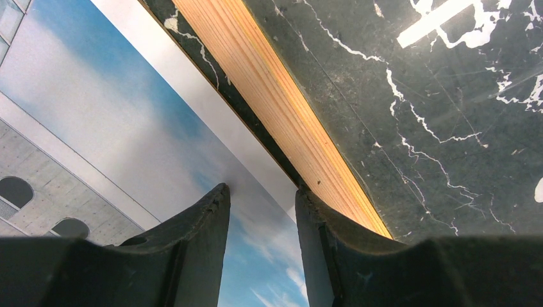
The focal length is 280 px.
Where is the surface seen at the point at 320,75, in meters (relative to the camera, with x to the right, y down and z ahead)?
(0.023, -0.036, 0.128)

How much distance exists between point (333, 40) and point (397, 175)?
0.08 meters

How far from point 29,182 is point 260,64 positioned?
137 millimetres

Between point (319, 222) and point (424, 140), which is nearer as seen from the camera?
point (319, 222)

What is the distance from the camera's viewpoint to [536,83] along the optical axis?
0.442 ft

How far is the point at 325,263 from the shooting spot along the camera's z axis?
0.242ft

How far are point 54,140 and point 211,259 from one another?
104 millimetres

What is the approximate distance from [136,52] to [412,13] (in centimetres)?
12.0

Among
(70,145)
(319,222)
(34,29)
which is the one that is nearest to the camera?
(319,222)

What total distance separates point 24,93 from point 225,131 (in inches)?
3.64

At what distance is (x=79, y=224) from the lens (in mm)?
155

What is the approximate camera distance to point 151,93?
125 millimetres

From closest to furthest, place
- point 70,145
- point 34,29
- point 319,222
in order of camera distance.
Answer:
point 319,222, point 34,29, point 70,145

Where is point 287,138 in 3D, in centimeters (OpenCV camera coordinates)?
(0.8, -0.7, 13.4)

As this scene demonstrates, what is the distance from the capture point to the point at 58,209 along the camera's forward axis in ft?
0.49

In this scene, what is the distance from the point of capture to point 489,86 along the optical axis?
13.4 cm

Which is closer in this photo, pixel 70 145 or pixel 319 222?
pixel 319 222

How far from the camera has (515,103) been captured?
13.9 cm

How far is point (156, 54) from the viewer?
118mm

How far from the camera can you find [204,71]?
12.4cm

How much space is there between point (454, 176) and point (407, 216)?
0.114 feet

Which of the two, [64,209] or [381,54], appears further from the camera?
[64,209]

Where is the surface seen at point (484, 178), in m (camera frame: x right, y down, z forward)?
(0.121, 0.014, 0.157)
